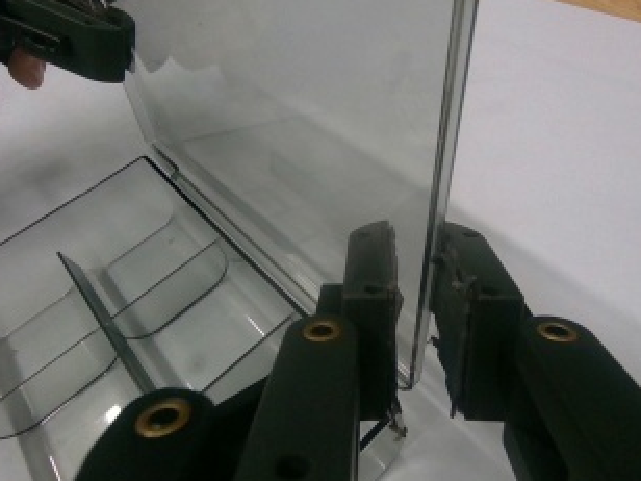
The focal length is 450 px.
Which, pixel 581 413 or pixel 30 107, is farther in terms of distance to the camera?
pixel 30 107

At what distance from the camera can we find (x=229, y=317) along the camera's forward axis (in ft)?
0.71

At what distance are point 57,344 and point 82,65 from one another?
131 mm

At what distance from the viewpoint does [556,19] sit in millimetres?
317

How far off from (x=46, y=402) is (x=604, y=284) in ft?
0.82

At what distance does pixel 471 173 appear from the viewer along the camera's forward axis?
9.51 inches

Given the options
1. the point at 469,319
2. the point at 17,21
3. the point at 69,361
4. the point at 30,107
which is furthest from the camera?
the point at 30,107

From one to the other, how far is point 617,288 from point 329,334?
17.0 centimetres

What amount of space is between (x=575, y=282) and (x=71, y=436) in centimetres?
22.4

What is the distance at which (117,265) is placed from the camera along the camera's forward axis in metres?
0.26

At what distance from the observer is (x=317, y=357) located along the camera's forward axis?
2.47 inches

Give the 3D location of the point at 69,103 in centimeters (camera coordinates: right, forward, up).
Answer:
(-20.0, 38.5, 11.1)

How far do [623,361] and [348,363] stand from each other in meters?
0.16

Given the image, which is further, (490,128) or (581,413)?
(490,128)

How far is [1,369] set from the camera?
0.23 m

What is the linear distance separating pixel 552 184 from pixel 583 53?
0.13 meters

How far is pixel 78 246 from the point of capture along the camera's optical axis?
274 millimetres

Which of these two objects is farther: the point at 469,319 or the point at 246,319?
the point at 246,319

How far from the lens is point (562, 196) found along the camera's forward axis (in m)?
0.22

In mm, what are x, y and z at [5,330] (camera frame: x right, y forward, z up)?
(-159, 246, -46)

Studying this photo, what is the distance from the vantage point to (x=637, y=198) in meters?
0.21

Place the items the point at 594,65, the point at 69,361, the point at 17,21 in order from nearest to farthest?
the point at 17,21, the point at 69,361, the point at 594,65

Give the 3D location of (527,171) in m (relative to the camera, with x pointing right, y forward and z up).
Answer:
(0.111, 0.233, 0.037)
